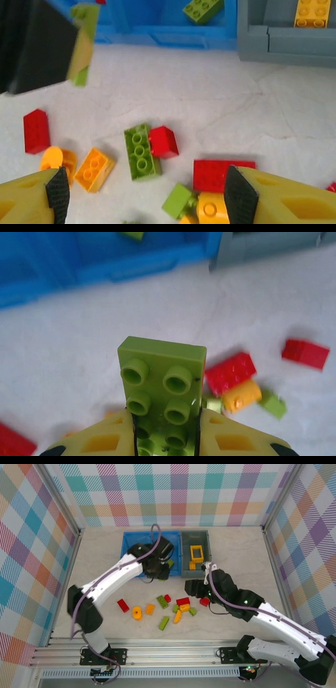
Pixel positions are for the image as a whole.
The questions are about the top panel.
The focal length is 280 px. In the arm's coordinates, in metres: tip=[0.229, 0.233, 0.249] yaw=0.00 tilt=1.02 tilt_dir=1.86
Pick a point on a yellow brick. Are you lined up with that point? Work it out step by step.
Yellow brick: pixel (313, 4)
Going straight down, the gripper lands at: (247, 212)
Error right in the image ≈ 0.112 m
Error up in the image ≈ 0.205 m
Image right, in the arm's axes = (cos(yaw), sin(yaw)) = (cos(0.00), sin(0.00)) = (1.000, 0.000)
Image up, in the arm's axes = (-sin(yaw), cos(yaw)) = (0.000, 1.000)
Move = error right × image right + error up × image up = 0.112 × (1.000, 0.000) + 0.205 × (0.000, 1.000) = (0.112, 0.205) m
Target = tip + move = (0.229, 0.233) + (0.112, 0.205) = (0.341, 0.438) m
Length of the move = √(0.112² + 0.205²) = 0.234 m
Lined up (within 0.02 m)? 0.234 ≥ 0.02, so no
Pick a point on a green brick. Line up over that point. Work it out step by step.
Green brick: pixel (142, 151)
Going straight down, the gripper lands at: (247, 212)
Error right in the image ≈ -0.110 m
Error up in the image ≈ 0.070 m
Image right, in the arm's axes = (cos(yaw), sin(yaw)) = (cos(0.00), sin(0.00)) = (1.000, 0.000)
Image up, in the arm's axes = (-sin(yaw), cos(yaw)) = (0.000, 1.000)
Move = error right × image right + error up × image up = -0.110 × (1.000, 0.000) + 0.070 × (0.000, 1.000) = (-0.110, 0.070) m
Target = tip + move = (0.229, 0.233) + (-0.110, 0.070) = (0.119, 0.303) m
Length of the move = √((-0.110)² + 0.070²) = 0.130 m
Lined up to begin with (within 0.02 m)? 0.130 ≥ 0.02, so no
